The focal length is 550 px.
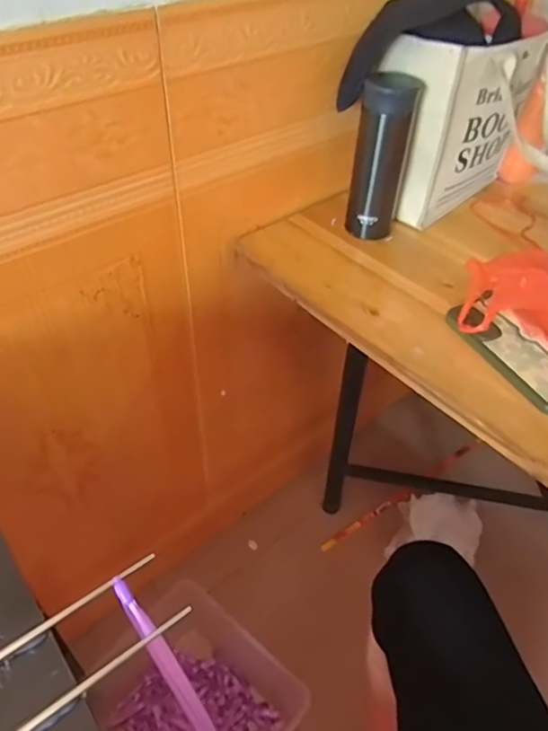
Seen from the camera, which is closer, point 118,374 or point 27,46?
point 27,46

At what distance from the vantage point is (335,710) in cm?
117.1

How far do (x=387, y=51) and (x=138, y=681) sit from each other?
109.7 cm

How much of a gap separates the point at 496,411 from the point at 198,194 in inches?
16.40

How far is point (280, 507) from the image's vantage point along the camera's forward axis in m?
1.276

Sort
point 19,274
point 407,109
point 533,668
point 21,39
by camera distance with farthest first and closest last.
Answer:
point 533,668 → point 407,109 → point 19,274 → point 21,39

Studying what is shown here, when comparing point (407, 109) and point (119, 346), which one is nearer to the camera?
point (407, 109)

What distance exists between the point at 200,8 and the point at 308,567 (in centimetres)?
110.8

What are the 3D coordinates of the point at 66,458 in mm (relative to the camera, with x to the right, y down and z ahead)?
(-288, 129, 763)

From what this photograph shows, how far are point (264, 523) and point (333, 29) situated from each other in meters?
0.981

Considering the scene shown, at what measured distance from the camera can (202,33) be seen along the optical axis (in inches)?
21.93

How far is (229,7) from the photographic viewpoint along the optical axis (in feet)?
1.844

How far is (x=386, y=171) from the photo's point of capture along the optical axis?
27.38 inches

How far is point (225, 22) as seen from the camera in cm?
56.8

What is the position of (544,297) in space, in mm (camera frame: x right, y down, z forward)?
(303, -76, 614)

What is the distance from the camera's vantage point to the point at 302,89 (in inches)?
27.04

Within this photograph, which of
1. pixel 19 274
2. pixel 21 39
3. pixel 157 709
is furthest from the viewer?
pixel 157 709

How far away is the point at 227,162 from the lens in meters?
0.667

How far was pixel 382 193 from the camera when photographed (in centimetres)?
71.2

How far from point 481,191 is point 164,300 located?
51.5 centimetres

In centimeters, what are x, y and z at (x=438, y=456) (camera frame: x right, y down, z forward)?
(43.6, 24.1, 145.1)

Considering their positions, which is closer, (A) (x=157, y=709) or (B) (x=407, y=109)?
(B) (x=407, y=109)

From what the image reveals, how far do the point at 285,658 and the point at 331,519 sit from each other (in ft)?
1.031
